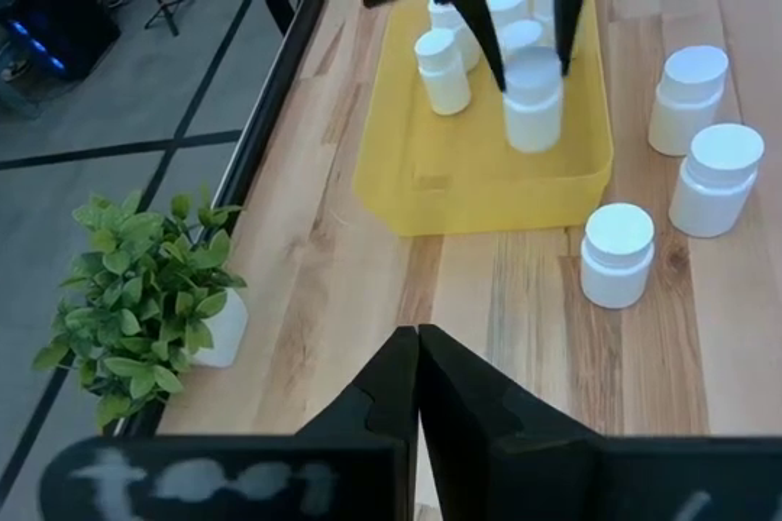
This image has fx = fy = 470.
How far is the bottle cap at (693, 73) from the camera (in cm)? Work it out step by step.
Actual size ~ 3.8 cm
Opposite edges: (693, 47), (693, 102)
Size in the image = 102 - 47 = 55 px
Distance = focal length * actual size / size in the image = 470 * 3.8 / 55 = 32.5 cm
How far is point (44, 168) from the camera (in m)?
2.295
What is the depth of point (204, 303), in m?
0.325
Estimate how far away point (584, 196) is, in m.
0.322
